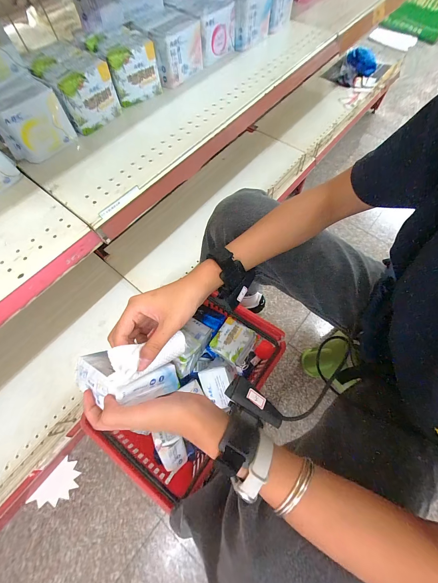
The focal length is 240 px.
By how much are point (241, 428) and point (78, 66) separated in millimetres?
607

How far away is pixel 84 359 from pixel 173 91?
571 mm

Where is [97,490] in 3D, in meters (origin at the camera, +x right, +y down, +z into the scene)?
(-0.323, 0.535, 0.650)

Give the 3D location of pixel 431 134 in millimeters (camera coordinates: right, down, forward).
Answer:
(233, -172, 251)

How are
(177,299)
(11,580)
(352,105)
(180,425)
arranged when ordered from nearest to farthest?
(180,425), (177,299), (11,580), (352,105)

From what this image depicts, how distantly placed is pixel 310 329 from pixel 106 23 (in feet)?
2.98

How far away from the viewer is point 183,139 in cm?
44.7

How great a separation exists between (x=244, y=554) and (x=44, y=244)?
44.9cm

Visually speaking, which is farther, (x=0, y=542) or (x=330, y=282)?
(x=0, y=542)

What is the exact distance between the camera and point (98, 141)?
472mm

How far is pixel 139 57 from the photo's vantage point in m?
0.43

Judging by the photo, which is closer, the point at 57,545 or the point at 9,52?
the point at 9,52

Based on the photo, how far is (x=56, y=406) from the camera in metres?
0.58

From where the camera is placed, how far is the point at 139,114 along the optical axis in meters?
0.50

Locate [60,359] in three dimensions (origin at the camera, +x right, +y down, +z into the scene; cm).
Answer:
(-40.6, 17.6, 62.0)

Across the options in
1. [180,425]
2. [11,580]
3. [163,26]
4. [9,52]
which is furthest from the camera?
[11,580]

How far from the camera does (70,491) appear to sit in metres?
0.65

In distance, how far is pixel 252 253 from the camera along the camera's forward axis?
33.8 cm

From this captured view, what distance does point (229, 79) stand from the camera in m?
0.58

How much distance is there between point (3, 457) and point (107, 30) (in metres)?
0.91

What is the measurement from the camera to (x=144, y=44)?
427 millimetres

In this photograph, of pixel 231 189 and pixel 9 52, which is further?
pixel 231 189

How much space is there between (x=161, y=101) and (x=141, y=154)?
0.18 m
